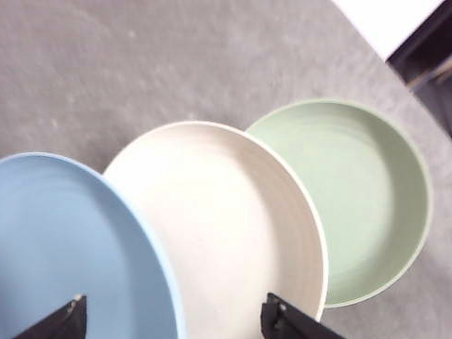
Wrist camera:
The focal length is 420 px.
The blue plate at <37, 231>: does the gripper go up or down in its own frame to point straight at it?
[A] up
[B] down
B
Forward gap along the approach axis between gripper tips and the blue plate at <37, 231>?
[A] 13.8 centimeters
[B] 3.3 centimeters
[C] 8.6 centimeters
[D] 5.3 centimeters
A
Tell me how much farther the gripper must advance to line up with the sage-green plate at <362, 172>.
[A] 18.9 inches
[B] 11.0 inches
B
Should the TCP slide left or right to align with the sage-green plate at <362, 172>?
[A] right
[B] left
A
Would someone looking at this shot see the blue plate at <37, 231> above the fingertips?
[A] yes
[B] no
A
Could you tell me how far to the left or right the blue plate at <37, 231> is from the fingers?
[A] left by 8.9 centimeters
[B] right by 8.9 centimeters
A
